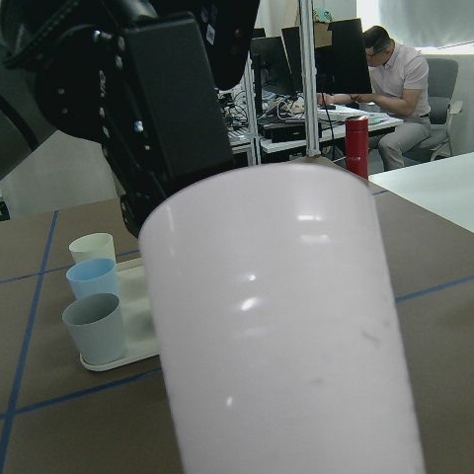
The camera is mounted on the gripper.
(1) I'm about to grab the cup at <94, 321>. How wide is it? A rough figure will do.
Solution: 7 centimetres
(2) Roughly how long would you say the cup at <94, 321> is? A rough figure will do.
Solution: 10 centimetres
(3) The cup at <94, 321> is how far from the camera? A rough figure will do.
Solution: 65 centimetres
